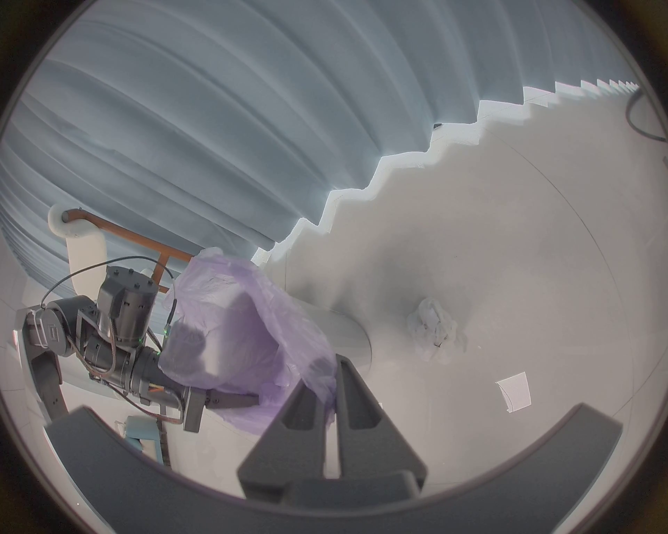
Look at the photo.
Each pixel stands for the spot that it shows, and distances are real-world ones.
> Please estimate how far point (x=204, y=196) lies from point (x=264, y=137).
roughly 26.9cm
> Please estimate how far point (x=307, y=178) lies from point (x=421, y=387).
roughly 57.7cm
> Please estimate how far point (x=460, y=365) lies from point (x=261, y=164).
roughly 59.9cm
